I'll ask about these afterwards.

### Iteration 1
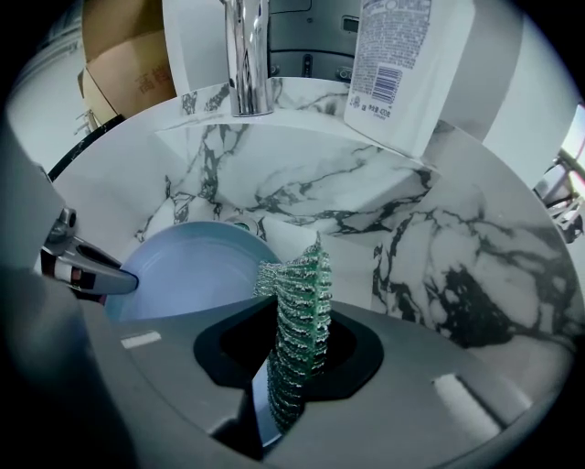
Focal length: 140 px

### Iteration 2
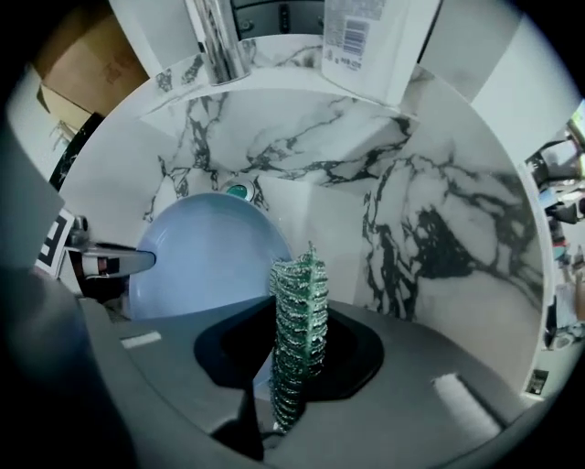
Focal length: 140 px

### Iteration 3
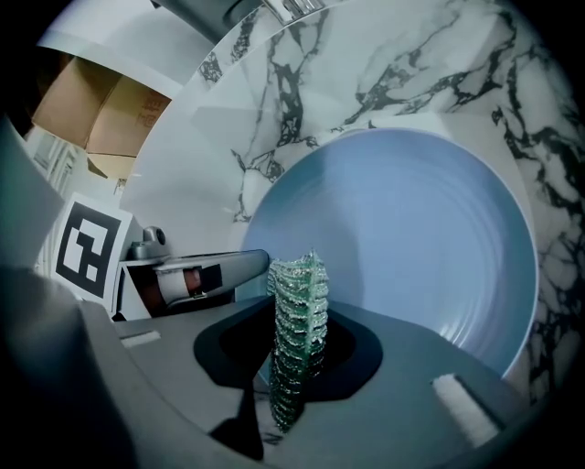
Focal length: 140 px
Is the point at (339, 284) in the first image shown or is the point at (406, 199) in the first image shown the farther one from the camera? The point at (339, 284) in the first image shown.
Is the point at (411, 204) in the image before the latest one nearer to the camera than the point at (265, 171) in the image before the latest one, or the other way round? The point at (411, 204) in the image before the latest one.
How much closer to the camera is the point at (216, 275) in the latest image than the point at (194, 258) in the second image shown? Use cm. 7 cm.
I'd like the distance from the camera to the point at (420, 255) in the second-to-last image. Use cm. Around 7 cm.
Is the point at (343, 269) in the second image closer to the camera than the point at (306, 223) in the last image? Nope.
